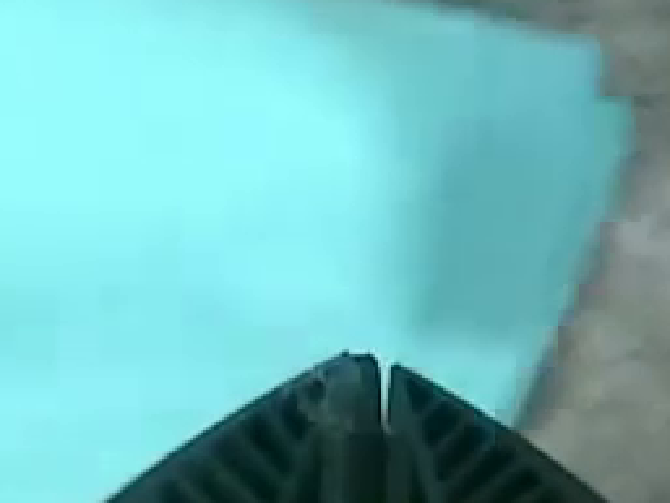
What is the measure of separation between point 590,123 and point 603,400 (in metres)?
0.043

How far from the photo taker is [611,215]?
160mm

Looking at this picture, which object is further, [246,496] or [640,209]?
[640,209]

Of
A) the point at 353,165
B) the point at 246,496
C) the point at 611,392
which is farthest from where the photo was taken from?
the point at 611,392

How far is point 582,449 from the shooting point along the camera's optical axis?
17.6cm

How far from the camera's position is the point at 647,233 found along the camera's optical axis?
0.528 ft

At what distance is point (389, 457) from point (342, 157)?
0.041 metres

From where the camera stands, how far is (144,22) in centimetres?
15.0

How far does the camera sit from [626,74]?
0.151 meters

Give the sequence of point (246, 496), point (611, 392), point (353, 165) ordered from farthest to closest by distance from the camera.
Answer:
point (611, 392)
point (353, 165)
point (246, 496)

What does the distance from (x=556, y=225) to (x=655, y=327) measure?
2.3 centimetres

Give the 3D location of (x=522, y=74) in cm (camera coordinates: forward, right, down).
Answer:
(15.1, 2.4, -2.3)

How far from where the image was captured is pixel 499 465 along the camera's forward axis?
11.4 cm

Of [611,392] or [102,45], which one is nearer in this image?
[102,45]

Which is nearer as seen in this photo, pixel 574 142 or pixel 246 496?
pixel 246 496

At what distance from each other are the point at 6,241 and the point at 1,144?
1.3 cm

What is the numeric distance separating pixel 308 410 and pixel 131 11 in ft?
0.189

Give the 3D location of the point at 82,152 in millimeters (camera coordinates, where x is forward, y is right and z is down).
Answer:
(149, -31, -12)

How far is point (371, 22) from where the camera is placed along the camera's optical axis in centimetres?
14.9

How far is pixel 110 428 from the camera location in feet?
0.535

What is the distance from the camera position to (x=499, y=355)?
0.539 feet

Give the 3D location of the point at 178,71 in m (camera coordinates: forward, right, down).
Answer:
(0.149, -0.019, -0.023)

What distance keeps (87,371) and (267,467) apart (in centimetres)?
5.4
